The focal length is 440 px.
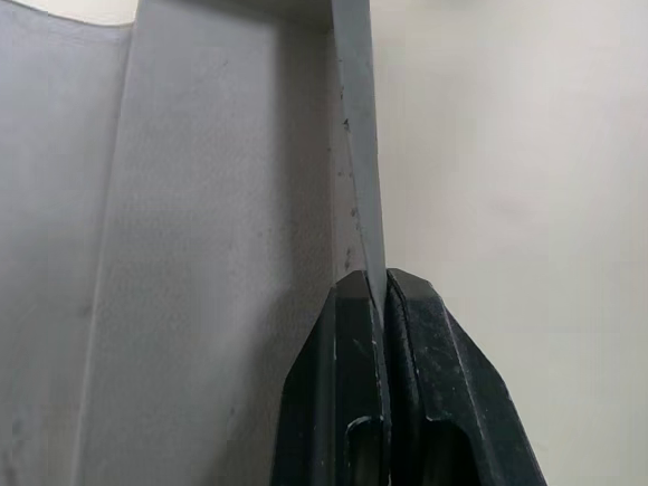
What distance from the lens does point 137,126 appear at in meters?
0.121

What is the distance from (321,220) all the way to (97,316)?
0.055 m

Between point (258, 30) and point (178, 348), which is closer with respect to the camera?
point (178, 348)

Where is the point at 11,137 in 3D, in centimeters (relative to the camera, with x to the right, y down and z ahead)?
(-8.5, -2.9, 12.1)

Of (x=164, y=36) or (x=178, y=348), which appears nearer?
(x=178, y=348)

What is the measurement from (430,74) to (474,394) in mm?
101

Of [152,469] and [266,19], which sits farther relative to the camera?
[266,19]

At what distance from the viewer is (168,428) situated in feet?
0.284

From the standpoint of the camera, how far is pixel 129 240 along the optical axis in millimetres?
106

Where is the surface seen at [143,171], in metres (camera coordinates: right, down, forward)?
(-0.046, -0.018, 0.114)

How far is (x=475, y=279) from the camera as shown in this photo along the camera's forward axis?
11.6cm

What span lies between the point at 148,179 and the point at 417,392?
8.7 cm

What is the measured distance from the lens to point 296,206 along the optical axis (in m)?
0.112

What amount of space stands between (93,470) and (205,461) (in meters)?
0.021

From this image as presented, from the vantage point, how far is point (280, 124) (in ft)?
0.397

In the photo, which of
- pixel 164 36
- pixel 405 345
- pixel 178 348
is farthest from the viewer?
pixel 164 36

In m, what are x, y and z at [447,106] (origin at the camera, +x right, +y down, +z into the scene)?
(0.036, -0.040, 0.129)

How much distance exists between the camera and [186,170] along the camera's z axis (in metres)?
0.114

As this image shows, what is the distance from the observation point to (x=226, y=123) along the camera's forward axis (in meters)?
0.121

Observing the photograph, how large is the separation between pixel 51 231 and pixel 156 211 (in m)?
0.026

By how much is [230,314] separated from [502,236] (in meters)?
0.075

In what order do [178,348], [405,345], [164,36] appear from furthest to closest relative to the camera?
[164,36] > [178,348] > [405,345]

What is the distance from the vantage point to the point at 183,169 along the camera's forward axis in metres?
0.114
